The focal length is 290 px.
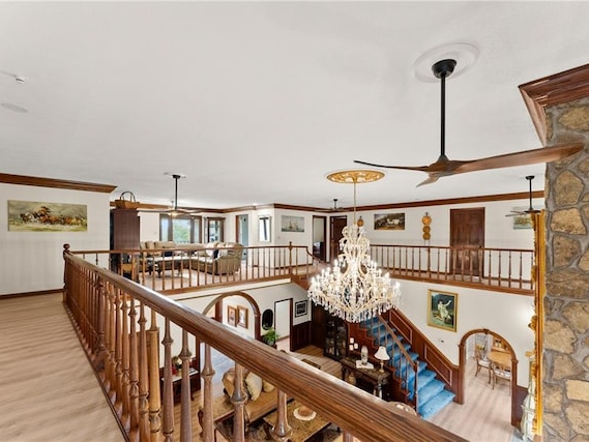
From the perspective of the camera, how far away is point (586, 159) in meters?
1.90

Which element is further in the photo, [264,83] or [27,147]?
[27,147]

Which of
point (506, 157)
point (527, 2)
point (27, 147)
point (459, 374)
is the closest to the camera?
point (527, 2)

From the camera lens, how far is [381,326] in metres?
7.67

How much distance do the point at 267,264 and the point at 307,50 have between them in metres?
8.48

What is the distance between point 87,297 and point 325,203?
6.90 meters

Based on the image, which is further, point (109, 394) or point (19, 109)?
point (19, 109)

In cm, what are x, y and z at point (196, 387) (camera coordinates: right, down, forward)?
(-215, 365, 636)

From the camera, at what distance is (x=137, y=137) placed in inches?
117

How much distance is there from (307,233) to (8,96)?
8733 mm

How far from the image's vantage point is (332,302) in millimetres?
4753

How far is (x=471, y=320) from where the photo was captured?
6.25m

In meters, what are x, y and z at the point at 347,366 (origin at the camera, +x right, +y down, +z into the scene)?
(1.26, 3.48, 6.92)

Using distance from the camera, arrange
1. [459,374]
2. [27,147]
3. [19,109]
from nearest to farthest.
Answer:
[19,109] < [27,147] < [459,374]

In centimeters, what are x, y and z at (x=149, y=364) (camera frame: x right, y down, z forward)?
(-66, 66, 133)

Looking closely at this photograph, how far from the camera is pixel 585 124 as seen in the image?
1895mm

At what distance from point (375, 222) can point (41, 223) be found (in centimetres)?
863

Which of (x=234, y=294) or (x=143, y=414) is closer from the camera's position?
(x=143, y=414)

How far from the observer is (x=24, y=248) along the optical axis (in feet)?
16.9

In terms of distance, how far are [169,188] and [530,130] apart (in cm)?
616

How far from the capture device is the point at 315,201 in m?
8.38

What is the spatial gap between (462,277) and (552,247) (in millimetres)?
4874

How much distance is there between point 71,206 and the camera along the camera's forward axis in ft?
18.5
